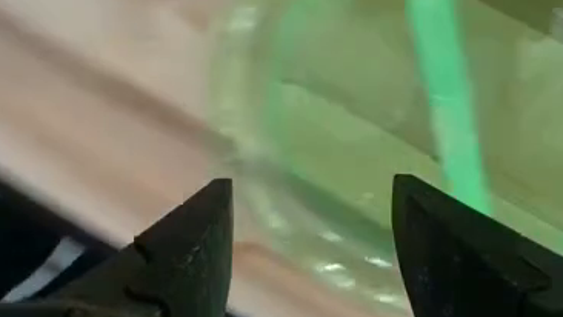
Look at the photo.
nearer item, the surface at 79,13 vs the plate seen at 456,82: The plate seen at 456,82.
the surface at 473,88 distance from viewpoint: 158 mm.
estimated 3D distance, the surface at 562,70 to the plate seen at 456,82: 30 mm.
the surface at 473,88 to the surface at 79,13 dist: 145 mm.
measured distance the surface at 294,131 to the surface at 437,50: 59 mm.
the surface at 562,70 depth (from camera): 148 mm.
